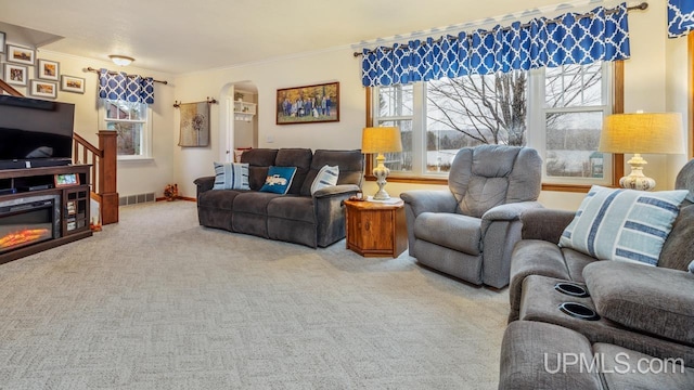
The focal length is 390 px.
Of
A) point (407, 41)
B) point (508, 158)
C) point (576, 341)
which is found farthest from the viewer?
point (407, 41)

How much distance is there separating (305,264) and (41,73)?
15.6 ft

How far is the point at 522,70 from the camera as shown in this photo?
375 cm

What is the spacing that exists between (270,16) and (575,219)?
333cm

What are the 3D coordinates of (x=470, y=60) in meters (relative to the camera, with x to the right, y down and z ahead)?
(1.25, -1.37, 3.92)

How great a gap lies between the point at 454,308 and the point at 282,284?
4.02 ft

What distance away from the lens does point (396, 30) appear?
4.30 m

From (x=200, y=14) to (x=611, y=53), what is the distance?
3.78 meters

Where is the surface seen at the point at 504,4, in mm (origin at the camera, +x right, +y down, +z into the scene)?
(1440, -1737, 3520)

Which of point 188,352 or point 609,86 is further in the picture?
point 609,86

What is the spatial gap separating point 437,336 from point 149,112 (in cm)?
640

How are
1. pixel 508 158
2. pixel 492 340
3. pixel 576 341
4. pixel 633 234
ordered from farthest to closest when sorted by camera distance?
pixel 508 158, pixel 492 340, pixel 633 234, pixel 576 341

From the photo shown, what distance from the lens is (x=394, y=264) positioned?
10.9 feet

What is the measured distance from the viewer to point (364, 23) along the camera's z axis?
4035 mm

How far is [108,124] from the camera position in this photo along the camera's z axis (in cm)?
618

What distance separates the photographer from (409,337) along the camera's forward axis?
2025mm

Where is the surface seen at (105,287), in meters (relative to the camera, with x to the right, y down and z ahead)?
(-1.70, 0.65, 2.72)

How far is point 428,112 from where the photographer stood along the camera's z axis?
4.41 metres

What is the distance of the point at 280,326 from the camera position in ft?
7.06

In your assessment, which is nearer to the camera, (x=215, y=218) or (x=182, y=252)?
(x=182, y=252)

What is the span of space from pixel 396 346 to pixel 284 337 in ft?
1.91

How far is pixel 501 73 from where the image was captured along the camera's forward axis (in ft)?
12.8

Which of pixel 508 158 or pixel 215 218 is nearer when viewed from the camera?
pixel 508 158
